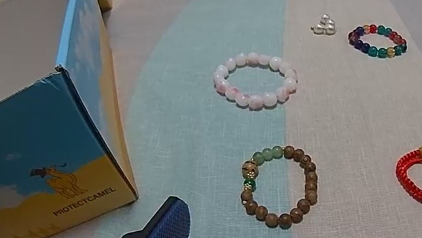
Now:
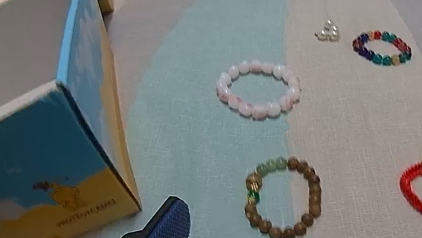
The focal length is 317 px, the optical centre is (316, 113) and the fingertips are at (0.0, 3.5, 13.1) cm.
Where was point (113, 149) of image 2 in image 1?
[112, 140]
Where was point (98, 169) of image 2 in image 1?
[96, 156]
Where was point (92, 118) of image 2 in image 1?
[91, 105]
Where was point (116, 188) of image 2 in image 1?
[114, 176]
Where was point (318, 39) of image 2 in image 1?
[314, 33]
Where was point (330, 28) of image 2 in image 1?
[326, 21]
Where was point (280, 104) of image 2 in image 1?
[276, 94]
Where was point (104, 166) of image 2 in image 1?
[102, 153]
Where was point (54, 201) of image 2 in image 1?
[51, 188]
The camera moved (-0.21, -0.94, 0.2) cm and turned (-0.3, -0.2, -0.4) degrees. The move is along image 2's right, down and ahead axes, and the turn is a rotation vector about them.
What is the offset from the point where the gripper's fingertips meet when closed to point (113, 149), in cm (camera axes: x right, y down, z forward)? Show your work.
Match in image 1: (112, 140)
Lens distortion: too large to triangulate
Estimated depth ≈ 17.8 cm
Right of the camera ≈ -13.4 cm
Down from the camera ≈ 2.4 cm
From the fingertips = (right, down, depth) - fingertips = (-13.4, 2.4, 17.8) - (0.0, 3.5, 13.1) = (-13.4, -1.1, 4.7) cm
Would the fingertips close on that exact spot? no
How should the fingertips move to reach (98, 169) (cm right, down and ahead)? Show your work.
Match in image 1: (96, 156)
Lens distortion: too large to triangulate
Estimated depth ≈ 15.2 cm
Right of the camera ≈ -12.7 cm
Down from the camera ≈ 3.3 cm
From the fingertips = (right, down, depth) - fingertips = (-12.7, 3.3, 15.2) - (0.0, 3.5, 13.1) = (-12.7, -0.2, 2.1) cm
Would the fingertips close on that exact spot? no
